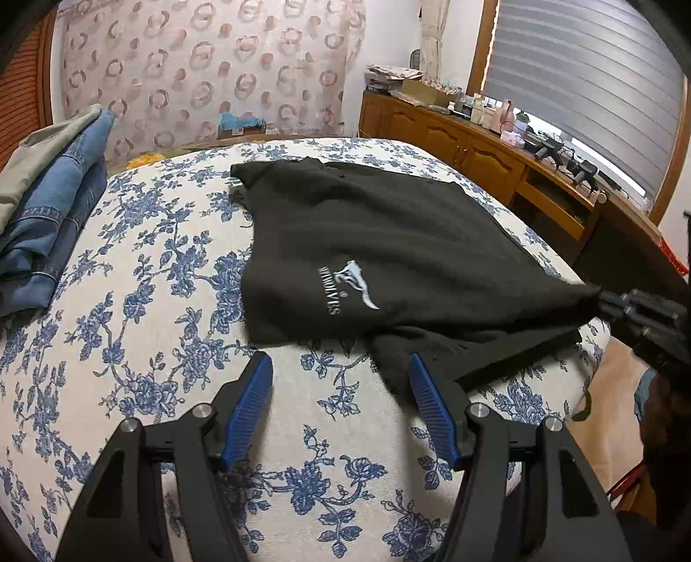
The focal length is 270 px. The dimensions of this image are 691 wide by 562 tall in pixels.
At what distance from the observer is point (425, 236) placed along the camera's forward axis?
18.2cm

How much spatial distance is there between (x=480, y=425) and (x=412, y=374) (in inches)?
1.84

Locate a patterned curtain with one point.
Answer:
(204,70)

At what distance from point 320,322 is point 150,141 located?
2.114m

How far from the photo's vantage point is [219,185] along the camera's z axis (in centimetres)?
25.4

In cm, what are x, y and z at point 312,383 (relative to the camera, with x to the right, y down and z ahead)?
(-1.7, 5.1, 12.7)

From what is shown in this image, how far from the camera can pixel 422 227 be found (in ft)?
0.659

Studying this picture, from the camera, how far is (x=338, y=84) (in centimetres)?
169.4

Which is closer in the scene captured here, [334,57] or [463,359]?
[463,359]

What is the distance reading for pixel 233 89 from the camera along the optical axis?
4.716 feet

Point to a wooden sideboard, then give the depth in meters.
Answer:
(477, 145), 1.175 meters

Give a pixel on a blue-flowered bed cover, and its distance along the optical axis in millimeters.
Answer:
(147, 281), 154 millimeters

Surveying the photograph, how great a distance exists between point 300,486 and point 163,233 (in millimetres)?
213

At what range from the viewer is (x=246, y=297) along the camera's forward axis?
138 mm

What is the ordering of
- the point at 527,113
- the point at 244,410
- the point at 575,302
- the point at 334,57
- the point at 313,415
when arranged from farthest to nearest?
the point at 334,57 > the point at 527,113 > the point at 575,302 > the point at 313,415 > the point at 244,410

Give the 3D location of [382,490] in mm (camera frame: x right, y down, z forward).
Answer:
(17, 93, 93)

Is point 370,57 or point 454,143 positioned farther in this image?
point 370,57

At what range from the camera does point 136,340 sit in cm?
12.2

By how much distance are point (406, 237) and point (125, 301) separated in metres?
0.199

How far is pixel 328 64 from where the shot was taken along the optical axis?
1544mm
